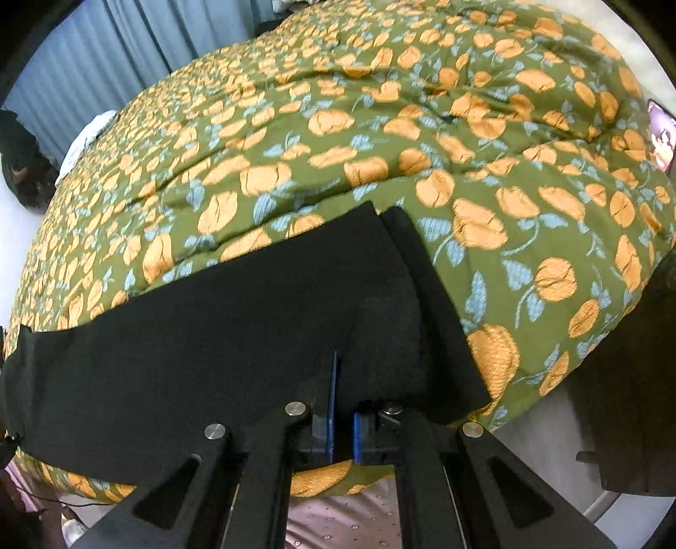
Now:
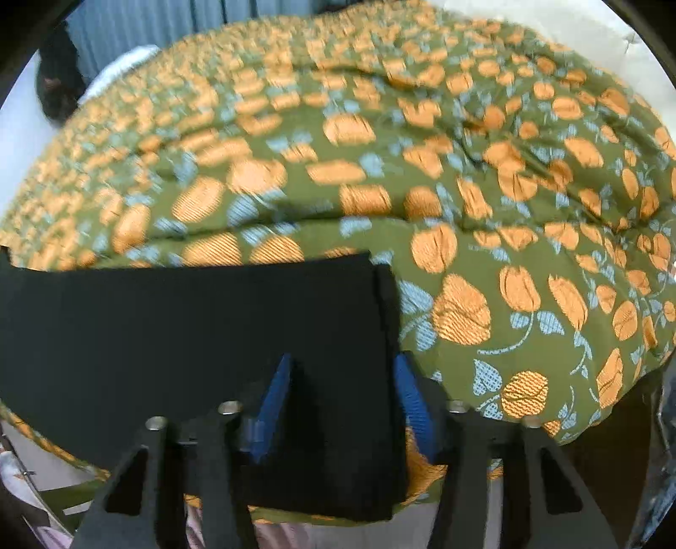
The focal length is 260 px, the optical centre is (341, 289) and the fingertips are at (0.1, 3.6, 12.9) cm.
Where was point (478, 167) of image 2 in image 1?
[449, 121]
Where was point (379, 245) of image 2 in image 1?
[389, 199]
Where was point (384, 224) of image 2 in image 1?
[388, 183]
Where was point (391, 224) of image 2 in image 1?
[393, 182]
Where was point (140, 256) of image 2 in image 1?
[173, 275]
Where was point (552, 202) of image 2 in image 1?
[522, 131]
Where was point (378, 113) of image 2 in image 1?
[349, 102]
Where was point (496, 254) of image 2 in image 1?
[488, 181]
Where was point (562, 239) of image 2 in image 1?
[541, 158]
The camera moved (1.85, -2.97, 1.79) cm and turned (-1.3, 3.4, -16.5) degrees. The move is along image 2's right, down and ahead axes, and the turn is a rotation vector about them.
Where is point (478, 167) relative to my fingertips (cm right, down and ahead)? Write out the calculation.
Match in image 1: (449, 121)
Lens distortion: too large to triangulate
Depth by eye ~ 22.0 cm
Right of the camera ~ 14.2 cm
Down from the camera ~ -12.6 cm
From the fingertips = (right, down, depth) - fingertips = (14.2, -12.6, 22.0) - (0.1, 3.6, 12.9) = (14.1, -16.2, 9.1) cm
Would closing now pinch that exact spot? no
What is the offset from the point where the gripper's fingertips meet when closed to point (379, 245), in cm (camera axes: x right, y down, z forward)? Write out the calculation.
Match in image 1: (389, 199)
Lens distortion: too large to triangulate
Depth by eye ~ 15.6 cm
Right of the camera = (x - centre x) * depth / focal length = (379 - 341) * 15.6 / 260 = 2.3 cm
Down from the camera = (y - centre y) * depth / focal length = (245 - 289) * 15.6 / 260 = -2.6 cm
From the fingertips = (right, down, depth) - fingertips = (2.3, -2.6, 15.6) - (0.1, 3.6, 12.9) = (2.2, -6.2, 2.7) cm
Would closing now pinch that exact spot? no
